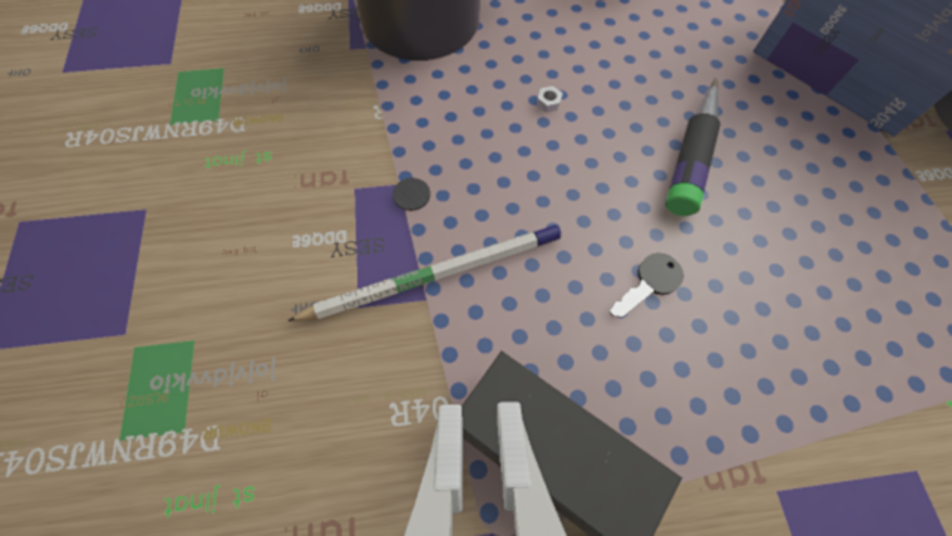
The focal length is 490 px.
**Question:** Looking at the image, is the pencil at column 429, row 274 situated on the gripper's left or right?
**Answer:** From what I can see, left.

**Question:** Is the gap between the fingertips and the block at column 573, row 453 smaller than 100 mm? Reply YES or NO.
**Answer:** YES

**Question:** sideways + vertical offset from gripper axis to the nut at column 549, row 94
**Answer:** 47 mm to the right and 69 mm up, roughly.

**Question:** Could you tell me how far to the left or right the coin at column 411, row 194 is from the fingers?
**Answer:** For the coin at column 411, row 194: 33 mm to the left.

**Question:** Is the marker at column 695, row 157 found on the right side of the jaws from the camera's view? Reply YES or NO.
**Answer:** YES

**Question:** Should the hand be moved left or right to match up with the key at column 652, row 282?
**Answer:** Pretty sure it's right.

